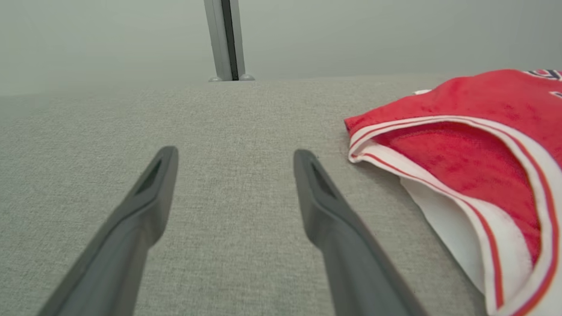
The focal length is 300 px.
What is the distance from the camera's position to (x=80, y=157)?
0.26 meters

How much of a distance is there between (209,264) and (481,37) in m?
0.73

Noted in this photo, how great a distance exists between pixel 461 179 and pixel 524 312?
0.08m

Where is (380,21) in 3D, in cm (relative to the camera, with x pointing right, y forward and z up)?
(20.8, 63.0, 28.7)

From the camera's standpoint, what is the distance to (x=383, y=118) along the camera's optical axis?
244mm

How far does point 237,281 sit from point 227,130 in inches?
6.19

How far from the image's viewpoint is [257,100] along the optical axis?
0.35 metres

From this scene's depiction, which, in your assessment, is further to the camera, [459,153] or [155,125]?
[155,125]

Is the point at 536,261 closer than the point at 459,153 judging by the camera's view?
Yes

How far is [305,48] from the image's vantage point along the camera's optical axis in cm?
66.9

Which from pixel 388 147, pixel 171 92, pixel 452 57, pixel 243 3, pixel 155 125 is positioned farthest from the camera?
pixel 452 57

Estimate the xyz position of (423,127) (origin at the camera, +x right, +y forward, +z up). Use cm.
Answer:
(9.9, 22.1, 2.2)

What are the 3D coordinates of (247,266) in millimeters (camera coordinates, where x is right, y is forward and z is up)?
(-20, 177, -64)

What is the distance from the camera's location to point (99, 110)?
0.35 meters

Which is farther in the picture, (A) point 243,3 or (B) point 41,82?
(B) point 41,82

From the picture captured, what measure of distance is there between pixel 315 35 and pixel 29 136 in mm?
564

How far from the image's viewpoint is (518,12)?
0.62m

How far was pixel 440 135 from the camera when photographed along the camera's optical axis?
0.705ft

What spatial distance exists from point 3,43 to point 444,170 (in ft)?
3.18

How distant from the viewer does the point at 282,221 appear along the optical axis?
201 millimetres

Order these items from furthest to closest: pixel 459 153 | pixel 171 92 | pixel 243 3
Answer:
pixel 243 3, pixel 171 92, pixel 459 153

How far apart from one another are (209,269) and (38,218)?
146 millimetres

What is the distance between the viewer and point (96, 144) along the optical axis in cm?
27.9
